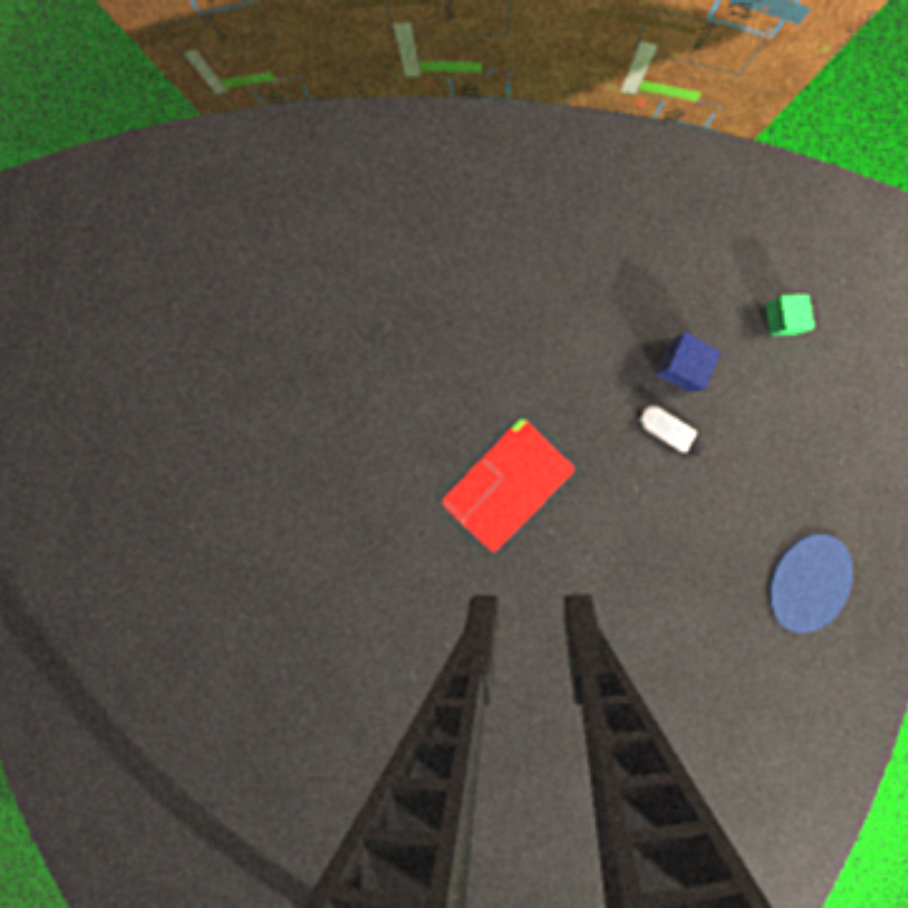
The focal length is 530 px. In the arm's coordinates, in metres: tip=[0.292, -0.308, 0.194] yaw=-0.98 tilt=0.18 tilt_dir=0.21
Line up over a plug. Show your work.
Plug: pixel (672, 430)
Where the gripper would land: (509, 508)
Offset right in the picture ≈ 0.121 m
Offset up in the picture ≈ 0.055 m
Picture right, in the arm's axes = (cos(yaw), sin(yaw)) = (cos(-0.98), sin(-0.98)) = (0.557, -0.830)
Picture up, in the arm's axes = (-sin(yaw), cos(yaw)) = (0.830, 0.557)
Move = offset right * picture right + offset up * picture up = 0.121 * (0.557, -0.830) + 0.055 * (0.830, 0.557) = (0.113, -0.070) m
Goal = tip + move = (0.292, -0.308) + (0.113, -0.070) = (0.405, -0.378) m
Distance to move = sqrt(0.113^2 + (-0.070)^2) = 0.133 m
Lined up already (within 0.02 m)? 0.133 >= 0.02, so no
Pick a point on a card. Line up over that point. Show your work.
Card: pixel (508, 485)
Where the gripper would land: (509, 508)
Offset right in the picture ≈ -0.001 m
Offset up in the picture ≈ 0.016 m
Picture right, in the arm's axes = (cos(yaw), sin(yaw)) = (cos(-0.98), sin(-0.98)) = (0.557, -0.830)
Picture up, in the arm's axes = (-sin(yaw), cos(yaw)) = (0.830, 0.557)
Move = offset right * picture right + offset up * picture up = -0.001 * (0.557, -0.830) + 0.016 * (0.830, 0.557) = (0.013, 0.010) m
Goal = tip + move = (0.292, -0.308) + (0.013, 0.010) = (0.305, -0.298) m
Distance to move = sqrt(0.013^2 + 0.010^2) = 0.016 m
Lined up already (within 0.02 m)? 0.016 < 0.02, so yes
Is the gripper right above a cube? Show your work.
Cube: pixel (790, 314)
Where the gripper would land: (509, 508)
Offset right in the picture ≈ 0.219 m
Offset up in the picture ≈ 0.145 m
Picture right, in the arm's axes = (cos(yaw), sin(yaw)) = (cos(-0.98), sin(-0.98)) = (0.557, -0.830)
Picture up, in the arm's axes = (-sin(yaw), cos(yaw)) = (0.830, 0.557)
Move = offset right * picture right + offset up * picture up = 0.219 * (0.557, -0.830) + 0.145 * (0.830, 0.557) = (0.242, -0.101) m
Goal = tip + move = (0.292, -0.308) + (0.242, -0.101) = (0.534, -0.409) m
Distance to move = sqrt(0.242^2 + (-0.101)^2) = 0.262 m
Lined up (within 0.02 m)? 0.262 >= 0.02, so no
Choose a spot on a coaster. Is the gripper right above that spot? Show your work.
Coaster: pixel (810, 583)
Where the gripper would land: (509, 508)
Offset right in the picture ≈ 0.256 m
Offset up in the picture ≈ -0.078 m
Picture right, in the arm's axes = (cos(yaw), sin(yaw)) = (cos(-0.98), sin(-0.98)) = (0.557, -0.830)
Picture up, in the arm's axes = (-sin(yaw), cos(yaw)) = (0.830, 0.557)
Move = offset right * picture right + offset up * picture up = 0.256 * (0.557, -0.830) + (-0.078) * (0.830, 0.557) = (0.078, -0.256) m
Goal = tip + move = (0.292, -0.308) + (0.078, -0.256) = (0.370, -0.564) m
Distance to move = sqrt(0.078^2 + (-0.256)^2) = 0.268 m
Lined up (within 0.02 m)? 0.268 >= 0.02, so no
